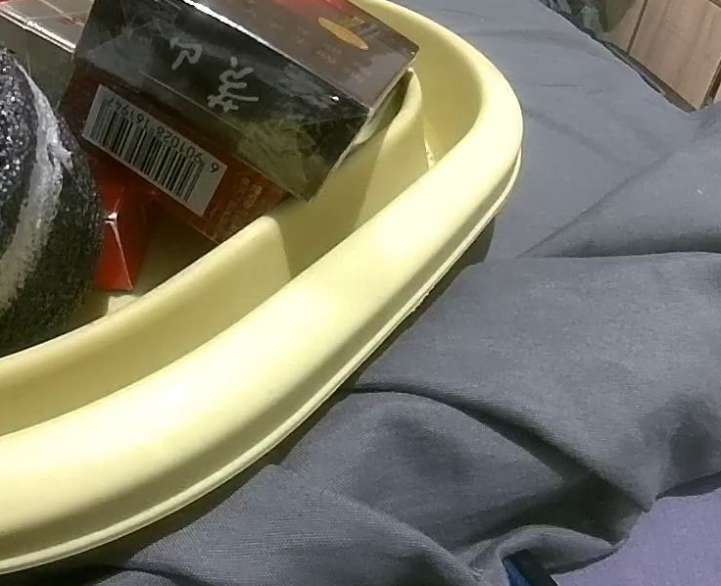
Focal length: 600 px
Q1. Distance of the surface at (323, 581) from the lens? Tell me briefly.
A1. Around 9.4 centimetres.

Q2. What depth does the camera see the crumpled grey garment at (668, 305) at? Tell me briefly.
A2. 13.6 centimetres or so.

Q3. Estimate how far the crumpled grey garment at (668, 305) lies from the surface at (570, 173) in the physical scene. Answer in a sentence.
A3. It comes to 10.6 centimetres.

